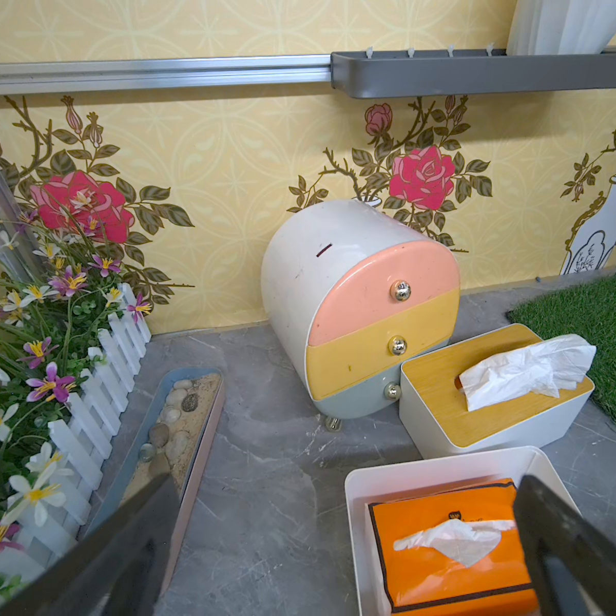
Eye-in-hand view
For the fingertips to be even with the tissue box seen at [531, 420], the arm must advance 0.226 meters.
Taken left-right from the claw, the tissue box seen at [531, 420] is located 0.215 meters right.
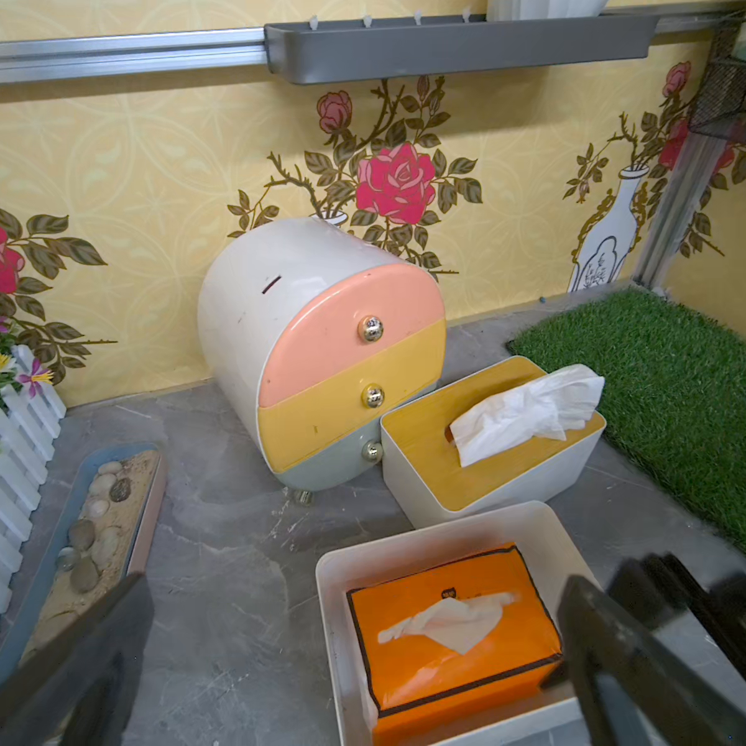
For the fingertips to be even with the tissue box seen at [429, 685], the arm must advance 0.093 meters.
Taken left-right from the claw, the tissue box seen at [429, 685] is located 0.054 meters right.
